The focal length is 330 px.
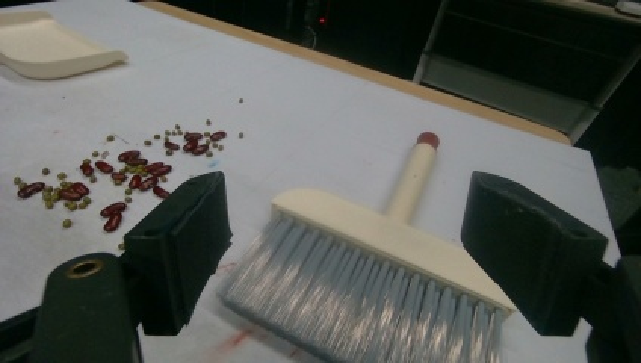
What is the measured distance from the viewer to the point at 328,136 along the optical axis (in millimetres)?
335

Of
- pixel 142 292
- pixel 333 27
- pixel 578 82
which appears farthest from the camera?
pixel 333 27

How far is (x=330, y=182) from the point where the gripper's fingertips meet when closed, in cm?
16.9

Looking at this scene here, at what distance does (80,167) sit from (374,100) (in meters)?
0.314

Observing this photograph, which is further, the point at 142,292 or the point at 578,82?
the point at 578,82

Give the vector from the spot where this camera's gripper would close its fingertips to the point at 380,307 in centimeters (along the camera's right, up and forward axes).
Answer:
(2.6, -6.6, 7.7)

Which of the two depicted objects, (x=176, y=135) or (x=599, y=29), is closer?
(x=176, y=135)

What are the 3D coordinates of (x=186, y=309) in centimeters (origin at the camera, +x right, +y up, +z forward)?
(-2.8, -2.7, 6.9)

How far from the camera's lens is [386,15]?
5.318ft

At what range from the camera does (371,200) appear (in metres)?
0.271

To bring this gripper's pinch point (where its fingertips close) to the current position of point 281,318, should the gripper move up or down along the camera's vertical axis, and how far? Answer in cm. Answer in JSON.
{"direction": "down", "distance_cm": 6.9}

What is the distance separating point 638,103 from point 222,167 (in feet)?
5.869

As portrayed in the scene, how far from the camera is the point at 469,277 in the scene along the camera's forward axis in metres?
0.200

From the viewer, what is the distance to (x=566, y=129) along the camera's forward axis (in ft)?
4.891

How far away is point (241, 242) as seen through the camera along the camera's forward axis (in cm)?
22.0

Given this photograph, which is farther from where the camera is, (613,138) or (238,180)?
(613,138)

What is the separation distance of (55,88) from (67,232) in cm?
20.9

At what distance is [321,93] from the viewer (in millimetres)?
409

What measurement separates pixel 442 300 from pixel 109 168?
25.2cm

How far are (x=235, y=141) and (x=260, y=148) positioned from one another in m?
0.026

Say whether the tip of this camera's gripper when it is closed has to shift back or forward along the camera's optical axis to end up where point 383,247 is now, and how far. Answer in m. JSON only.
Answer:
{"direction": "forward", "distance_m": 0.099}

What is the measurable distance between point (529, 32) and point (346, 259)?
1.578 metres

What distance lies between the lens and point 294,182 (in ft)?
0.900

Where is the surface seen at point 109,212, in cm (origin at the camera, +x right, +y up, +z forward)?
(-14.1, -2.1, 21.9)

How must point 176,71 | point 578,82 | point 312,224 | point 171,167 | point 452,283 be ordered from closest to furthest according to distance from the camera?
point 452,283 → point 312,224 → point 171,167 → point 176,71 → point 578,82

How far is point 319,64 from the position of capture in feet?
1.574

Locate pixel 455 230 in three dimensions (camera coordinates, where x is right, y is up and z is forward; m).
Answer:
(0.107, -0.039, 0.258)
